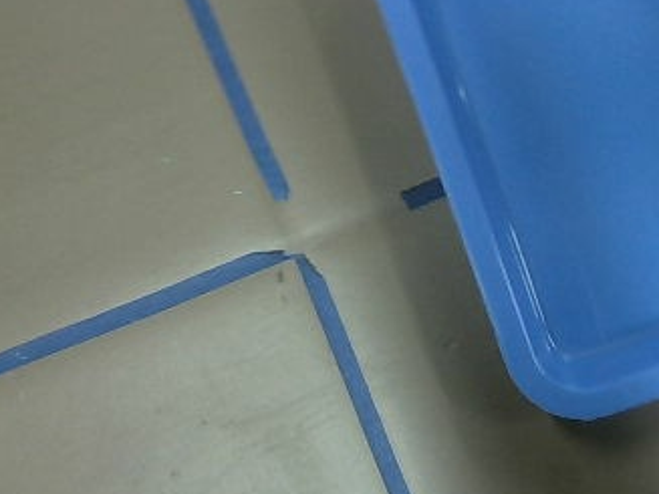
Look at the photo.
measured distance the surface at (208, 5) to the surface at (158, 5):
2.5 cm.
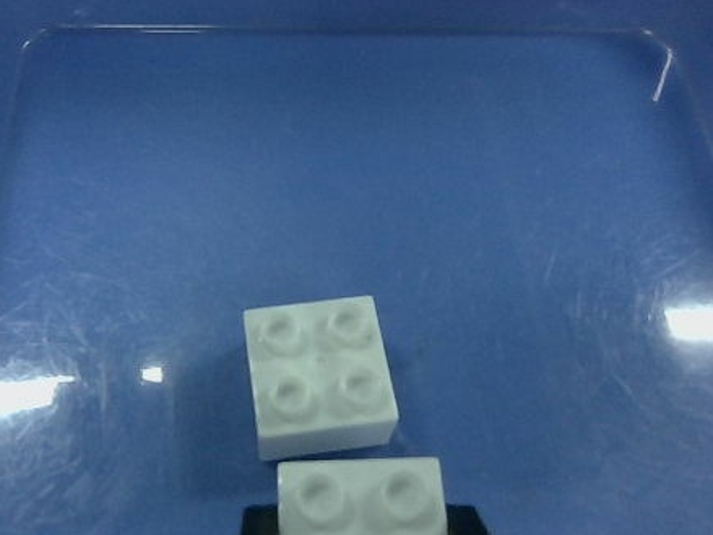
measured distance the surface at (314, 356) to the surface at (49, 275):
8.1 cm.
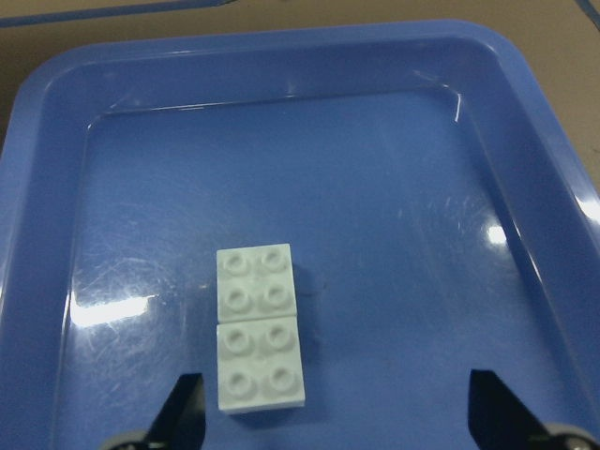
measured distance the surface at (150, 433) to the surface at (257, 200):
13.3 cm.
